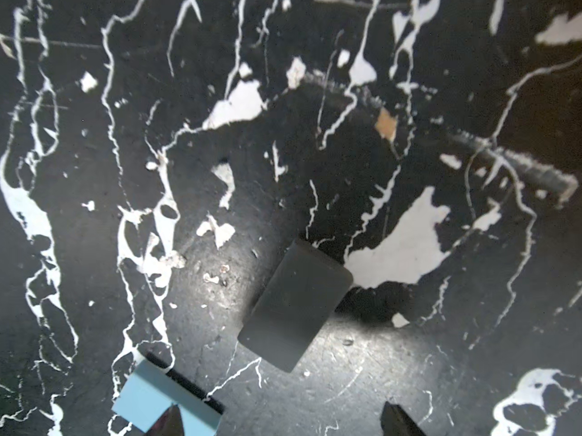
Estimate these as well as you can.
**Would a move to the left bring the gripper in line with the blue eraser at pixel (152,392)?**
Yes

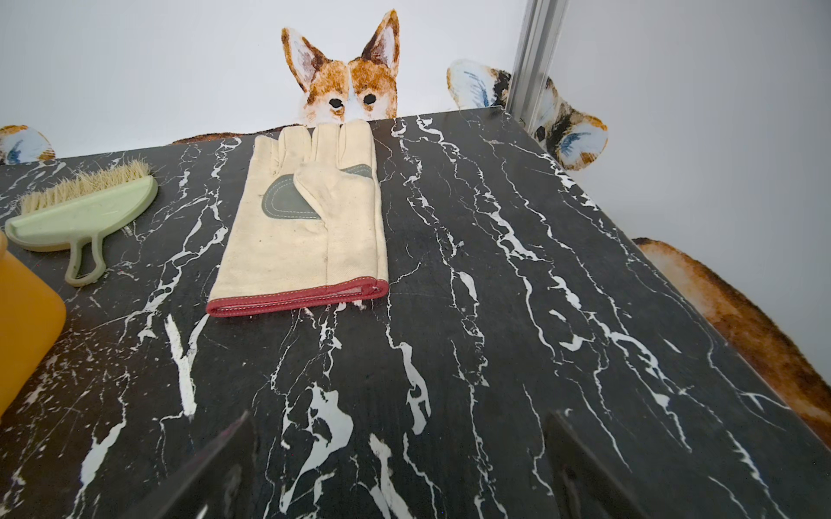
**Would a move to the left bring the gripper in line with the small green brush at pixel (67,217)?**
Yes

